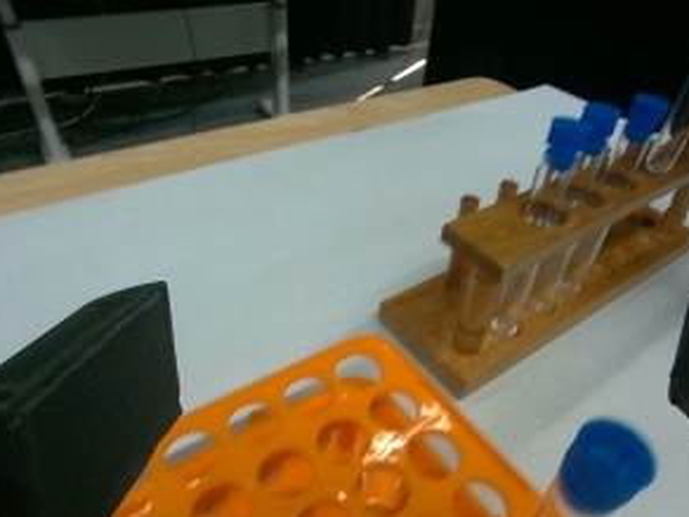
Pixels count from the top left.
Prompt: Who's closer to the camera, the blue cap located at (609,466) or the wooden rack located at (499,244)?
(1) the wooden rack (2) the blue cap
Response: (2) the blue cap

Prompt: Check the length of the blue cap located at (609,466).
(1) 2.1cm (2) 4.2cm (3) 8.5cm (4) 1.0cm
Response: (1) 2.1cm

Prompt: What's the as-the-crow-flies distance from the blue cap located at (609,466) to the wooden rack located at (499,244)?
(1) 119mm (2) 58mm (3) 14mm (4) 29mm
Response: (1) 119mm

